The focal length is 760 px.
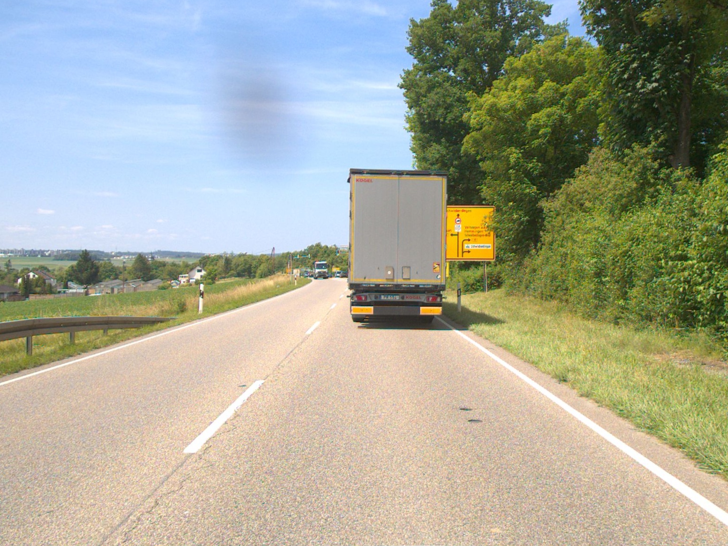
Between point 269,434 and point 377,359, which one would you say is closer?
point 269,434

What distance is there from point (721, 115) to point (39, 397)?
76.5ft

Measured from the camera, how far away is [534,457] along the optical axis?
626cm

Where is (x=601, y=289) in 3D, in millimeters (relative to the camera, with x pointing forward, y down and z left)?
(20318, 431, -6448)

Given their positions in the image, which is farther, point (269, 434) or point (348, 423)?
point (348, 423)

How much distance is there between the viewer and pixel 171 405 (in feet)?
28.9

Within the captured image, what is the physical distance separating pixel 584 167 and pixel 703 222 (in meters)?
13.7

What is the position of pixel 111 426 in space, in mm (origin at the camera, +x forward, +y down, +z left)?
(7768, 1472, 2549)

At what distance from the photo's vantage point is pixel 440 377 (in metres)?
11.0

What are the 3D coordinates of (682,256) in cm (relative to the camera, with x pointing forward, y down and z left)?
(1418, -29, -606)

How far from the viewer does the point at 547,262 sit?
99.8ft

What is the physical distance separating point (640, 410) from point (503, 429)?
5.42 ft

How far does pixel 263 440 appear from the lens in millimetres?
6890

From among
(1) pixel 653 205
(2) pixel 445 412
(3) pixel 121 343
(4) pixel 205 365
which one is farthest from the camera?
(1) pixel 653 205

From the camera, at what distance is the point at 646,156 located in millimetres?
20520

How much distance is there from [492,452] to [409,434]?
1.12 meters

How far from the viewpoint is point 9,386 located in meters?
11.2

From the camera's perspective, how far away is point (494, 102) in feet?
112

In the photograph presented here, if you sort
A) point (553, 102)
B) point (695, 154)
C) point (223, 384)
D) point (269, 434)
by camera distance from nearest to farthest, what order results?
point (269, 434) < point (223, 384) < point (695, 154) < point (553, 102)

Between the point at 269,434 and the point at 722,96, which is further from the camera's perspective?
the point at 722,96

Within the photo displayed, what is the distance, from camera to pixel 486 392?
963 cm

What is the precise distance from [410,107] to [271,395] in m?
46.5

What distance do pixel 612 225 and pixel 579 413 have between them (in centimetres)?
1405
